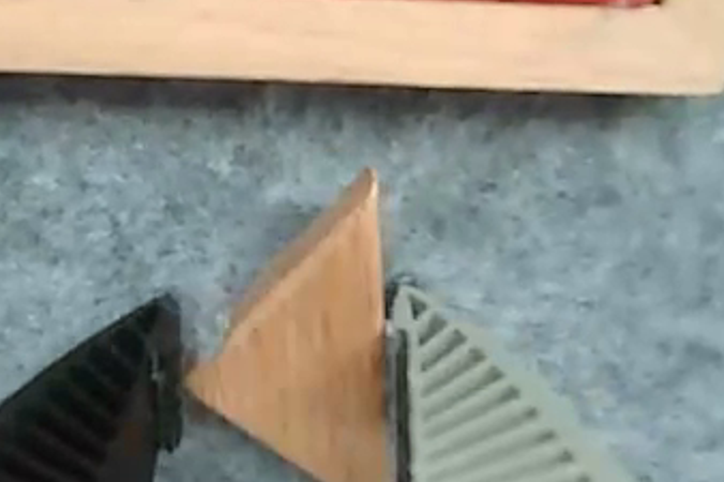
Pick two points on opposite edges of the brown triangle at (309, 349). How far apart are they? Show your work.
True size ≈ 1.9 cm
Endpoints: (220, 354), (383, 346)
Size in the image = √((383 - 220)² + (354 - 346)²) = 163 px
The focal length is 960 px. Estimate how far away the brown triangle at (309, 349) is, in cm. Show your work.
Depth = focal length × true size / size in the image = 960 × 1.9 / 163 = 11.2 cm
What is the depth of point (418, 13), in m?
0.103
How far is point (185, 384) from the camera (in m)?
0.119
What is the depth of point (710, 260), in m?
0.124
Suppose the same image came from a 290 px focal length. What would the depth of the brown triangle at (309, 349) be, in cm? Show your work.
Depth = focal length × true size / size in the image = 290 × 1.9 / 163 = 3.4 cm
